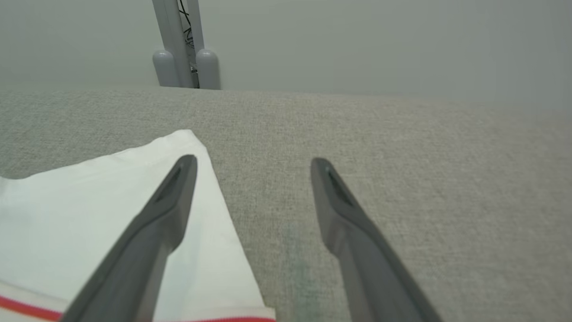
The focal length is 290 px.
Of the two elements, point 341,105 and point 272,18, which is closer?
point 341,105

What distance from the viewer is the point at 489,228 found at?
0.540 ft

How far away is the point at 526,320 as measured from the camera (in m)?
0.134

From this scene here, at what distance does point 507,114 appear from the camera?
0.242 m

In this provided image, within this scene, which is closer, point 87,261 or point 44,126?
point 87,261

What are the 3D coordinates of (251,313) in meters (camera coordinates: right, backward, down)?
(-0.015, -0.123, 0.064)

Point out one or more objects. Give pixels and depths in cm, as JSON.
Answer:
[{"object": "white sleeve", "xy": [74, 217], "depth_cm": 14.7}]

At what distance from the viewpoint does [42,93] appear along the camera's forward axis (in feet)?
0.790

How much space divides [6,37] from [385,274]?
67.4cm

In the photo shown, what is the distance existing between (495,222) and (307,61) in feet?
1.332

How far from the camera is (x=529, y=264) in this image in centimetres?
15.3

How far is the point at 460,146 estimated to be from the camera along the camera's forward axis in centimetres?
20.9

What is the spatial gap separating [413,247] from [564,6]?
0.528 metres

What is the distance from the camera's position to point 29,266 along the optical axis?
12.9 centimetres

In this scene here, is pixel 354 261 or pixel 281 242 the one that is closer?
pixel 354 261

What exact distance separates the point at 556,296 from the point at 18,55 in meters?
0.737

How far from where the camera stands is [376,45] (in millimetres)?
488

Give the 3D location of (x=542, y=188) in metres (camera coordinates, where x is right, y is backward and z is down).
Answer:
(0.155, -0.188, 0.017)
